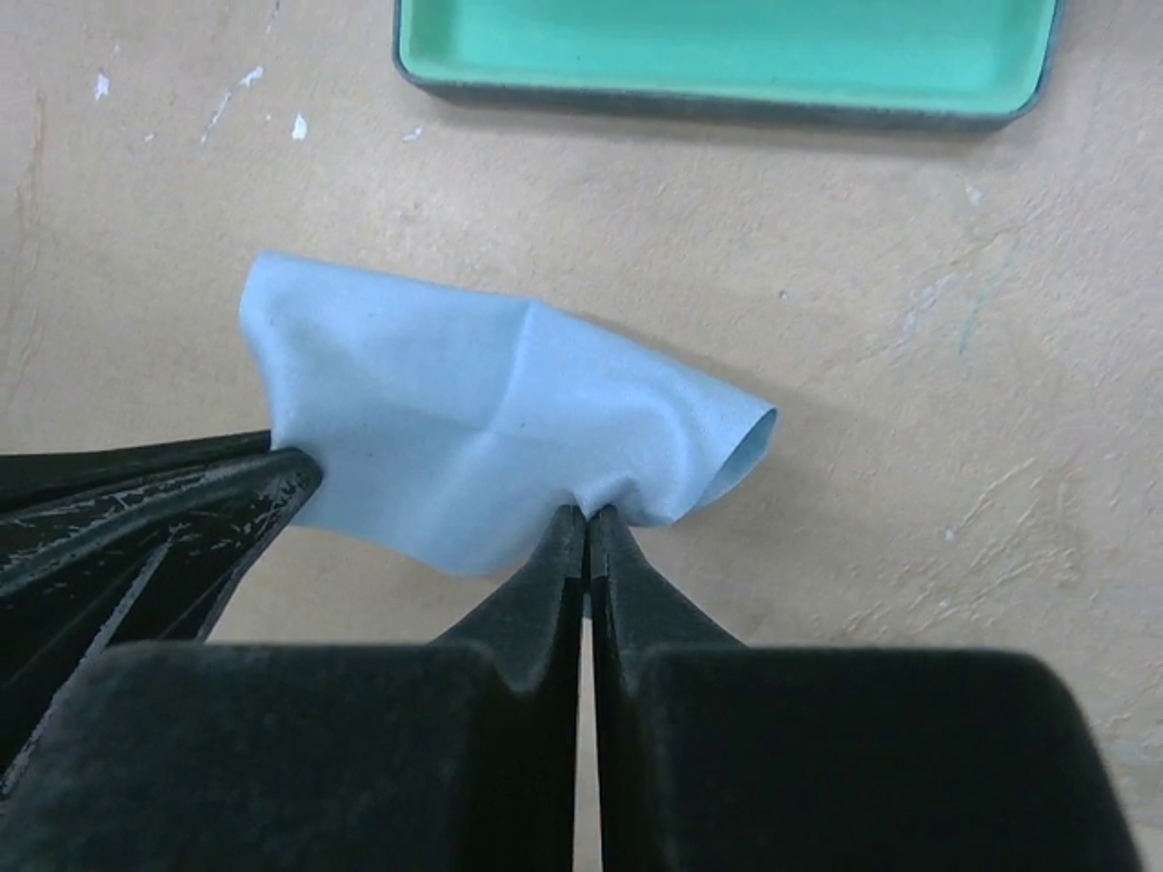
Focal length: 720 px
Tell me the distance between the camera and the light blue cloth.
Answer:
15.5cm.
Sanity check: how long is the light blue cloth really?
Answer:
10.8cm.
